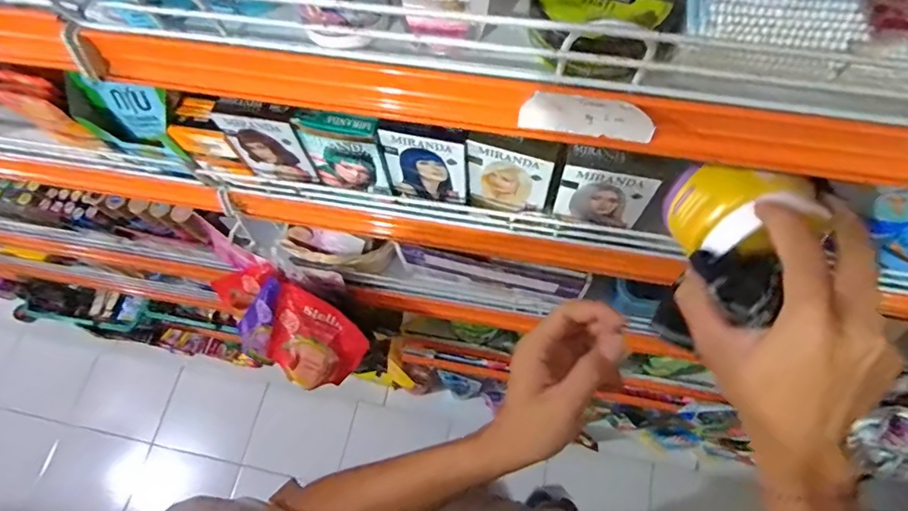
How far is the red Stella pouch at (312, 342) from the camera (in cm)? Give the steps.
Edge pixels: (276, 303), (366, 354)
Actual size ≈ 13.0 cm
Size in pixels = √((366 − 276)² + (354 − 303)²) = 103 px
Focal length ≈ 490 px
Distance from the camera = focal length × actual size ÷ size in pixels = 490 × 13.0 ÷ 103 = 61.8 cm
